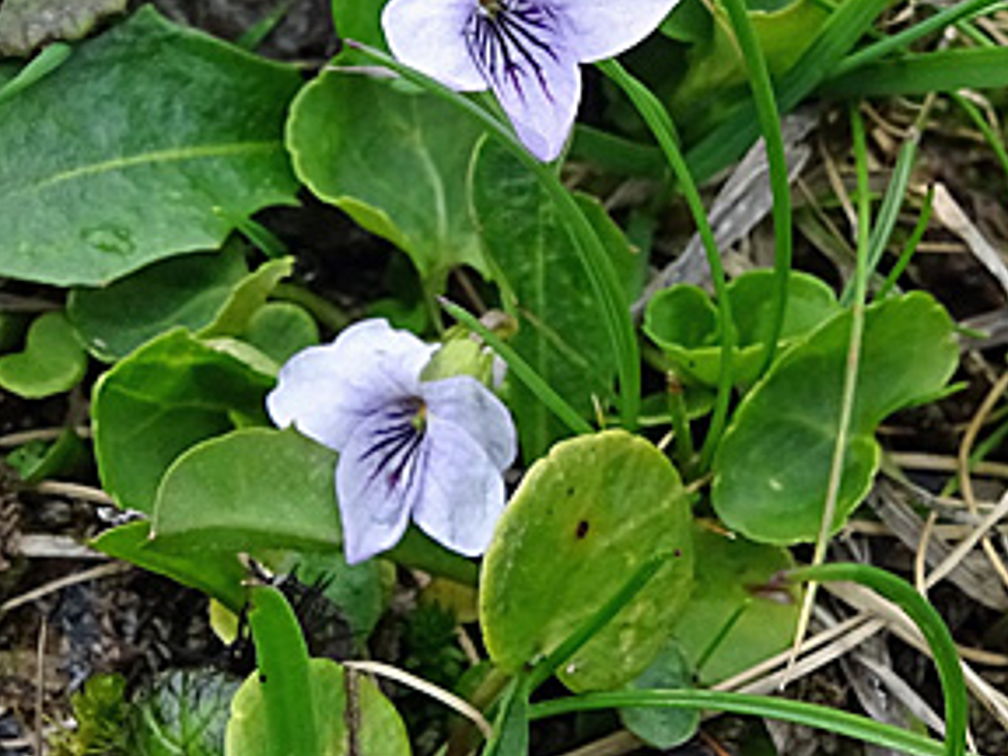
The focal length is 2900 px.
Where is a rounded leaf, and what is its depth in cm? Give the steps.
Position in the image: (589, 558)
Opposite edges: (523, 666), (638, 439)
Apparent span = √((638 - 523)² + (666 - 439)²) = 254 px
Actual span ≈ 1.5 cm
Distance = focal length × actual span / apparent span = 2900 × 1.5 / 254 = 17.1 cm
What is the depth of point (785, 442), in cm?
18.9
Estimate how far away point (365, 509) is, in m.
0.179
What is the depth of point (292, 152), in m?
0.193
